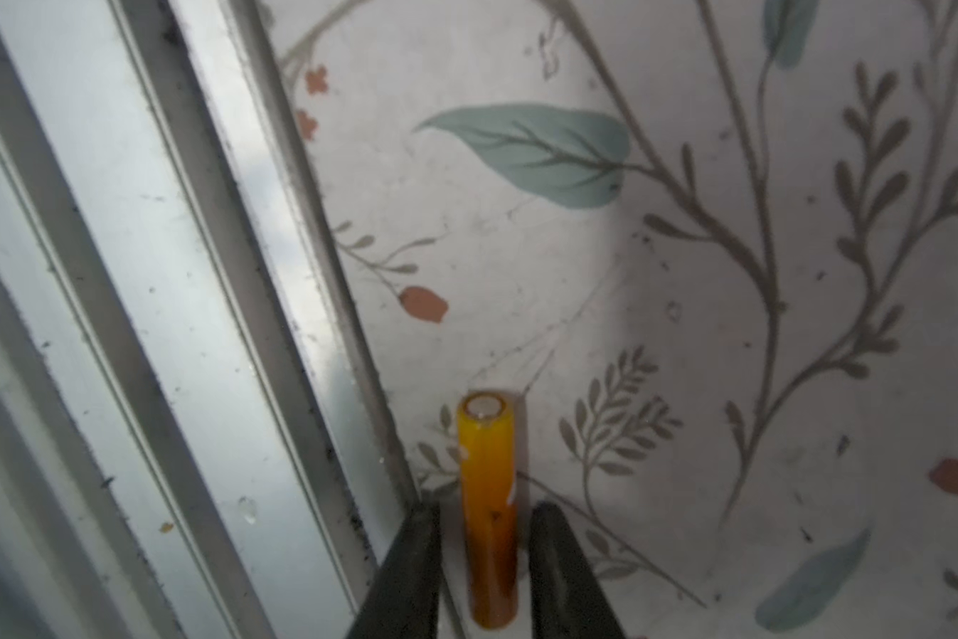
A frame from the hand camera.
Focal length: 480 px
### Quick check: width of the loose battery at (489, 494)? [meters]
~0.010 m

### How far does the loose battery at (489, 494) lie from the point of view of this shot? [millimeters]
~88 mm

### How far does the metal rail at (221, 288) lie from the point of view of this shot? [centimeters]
~8.6 cm

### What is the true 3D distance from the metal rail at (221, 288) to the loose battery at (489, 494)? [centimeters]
~6.0 cm

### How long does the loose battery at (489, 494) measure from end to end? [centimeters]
~4.8 cm

